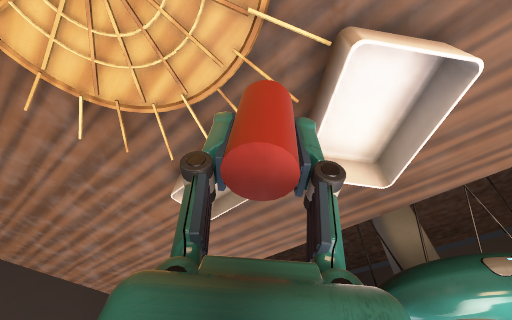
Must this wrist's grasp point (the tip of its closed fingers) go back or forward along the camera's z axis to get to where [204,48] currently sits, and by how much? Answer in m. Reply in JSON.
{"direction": "forward", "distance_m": 0.114}

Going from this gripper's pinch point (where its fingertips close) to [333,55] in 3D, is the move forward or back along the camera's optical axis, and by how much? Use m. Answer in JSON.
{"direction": "forward", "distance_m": 0.111}

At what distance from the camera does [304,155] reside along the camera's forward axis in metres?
0.11

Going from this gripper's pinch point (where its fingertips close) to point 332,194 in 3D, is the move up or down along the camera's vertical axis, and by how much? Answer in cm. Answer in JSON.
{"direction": "down", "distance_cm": 2.4}

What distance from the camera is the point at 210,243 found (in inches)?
22.28

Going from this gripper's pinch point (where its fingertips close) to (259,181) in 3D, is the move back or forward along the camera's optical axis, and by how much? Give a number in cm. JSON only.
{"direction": "back", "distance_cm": 3.2}

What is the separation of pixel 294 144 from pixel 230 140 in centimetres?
3.0

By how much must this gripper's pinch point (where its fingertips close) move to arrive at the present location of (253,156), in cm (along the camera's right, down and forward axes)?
(-0.5, 0.8, -4.1)

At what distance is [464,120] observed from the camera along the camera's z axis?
12.24 inches

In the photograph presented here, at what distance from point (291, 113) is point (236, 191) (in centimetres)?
5.4

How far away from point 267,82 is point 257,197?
0.242ft

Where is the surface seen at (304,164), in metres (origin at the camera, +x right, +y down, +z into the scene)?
(0.023, 0.002, 0.106)

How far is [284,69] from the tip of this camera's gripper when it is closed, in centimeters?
17.8

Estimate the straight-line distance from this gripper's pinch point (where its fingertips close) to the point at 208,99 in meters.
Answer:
0.20

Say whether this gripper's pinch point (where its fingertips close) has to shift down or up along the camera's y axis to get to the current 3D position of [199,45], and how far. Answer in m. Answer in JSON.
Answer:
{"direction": "up", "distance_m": 0.117}

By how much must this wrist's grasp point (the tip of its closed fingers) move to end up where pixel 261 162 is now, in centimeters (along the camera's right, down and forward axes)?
(-0.2, 1.1, -3.9)

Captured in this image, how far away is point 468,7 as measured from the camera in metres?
0.23

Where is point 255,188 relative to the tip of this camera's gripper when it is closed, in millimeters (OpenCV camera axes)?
(-4, 23, -29)

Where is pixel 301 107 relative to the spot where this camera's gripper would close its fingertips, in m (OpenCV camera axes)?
(0.059, -0.063, 0.174)

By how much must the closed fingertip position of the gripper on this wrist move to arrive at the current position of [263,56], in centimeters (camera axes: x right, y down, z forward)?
(0.5, -11.4, 13.3)
